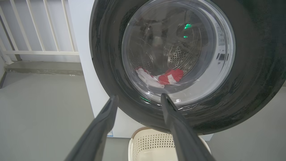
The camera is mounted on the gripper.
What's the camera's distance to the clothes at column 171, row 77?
45.3 centimeters
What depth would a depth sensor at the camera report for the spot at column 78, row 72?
111.7 centimeters
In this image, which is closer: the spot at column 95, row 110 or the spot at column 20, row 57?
the spot at column 95, row 110
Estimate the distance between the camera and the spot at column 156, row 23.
34.5 centimeters
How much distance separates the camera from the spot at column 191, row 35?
36.2 centimeters
